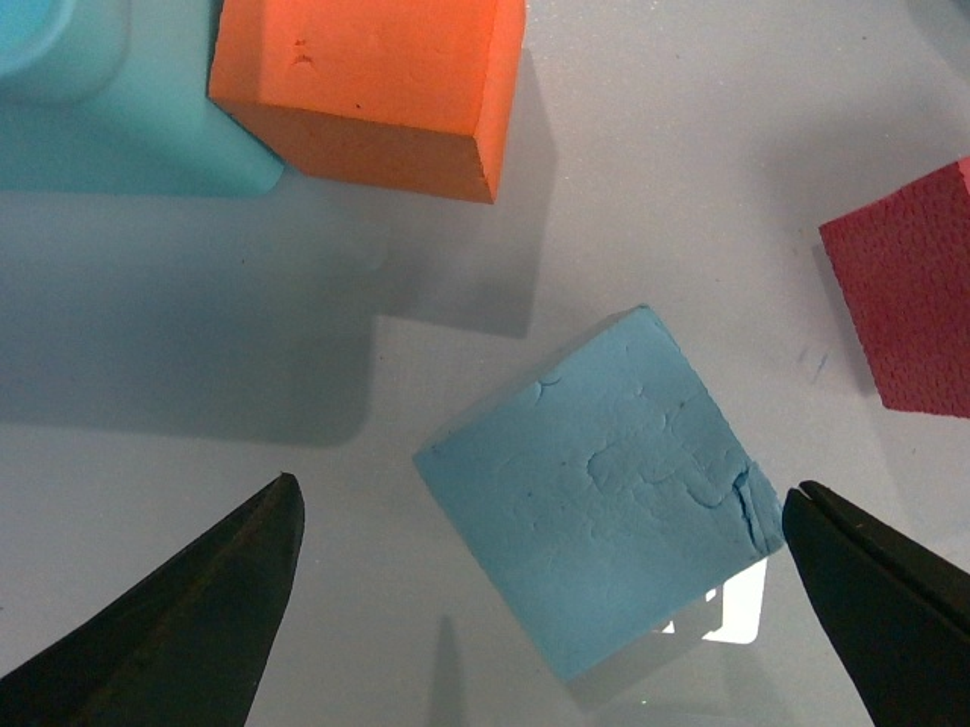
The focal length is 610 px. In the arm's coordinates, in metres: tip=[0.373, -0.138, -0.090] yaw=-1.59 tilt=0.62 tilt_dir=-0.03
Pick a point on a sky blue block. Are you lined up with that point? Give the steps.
Sky blue block: pixel (600, 488)
Spot straight below the gripper: (522, 483)
Offset right in the image ≈ 0.016 m
Offset up in the image ≈ -0.001 m
Image right, in the arm's axes = (cos(yaw), sin(yaw)) = (cos(-1.59), sin(-1.59)) = (-0.019, -1.000)
Image up, in the arm's axes = (-sin(yaw), cos(yaw)) = (1.000, -0.019)
Move = offset right × image right + offset up × image up = 0.016 × (-0.019, -1.000) + (-0.001) × (1.000, -0.019) = (-0.001, -0.016) m
Target = tip + move = (0.373, -0.138) + (-0.001, -0.016) = (0.372, -0.154) m
Distance to move = √((-0.001)² + (-0.016)²) = 0.016 m
Lined up (within 0.02 m)? 0.016 < 0.02, so yes
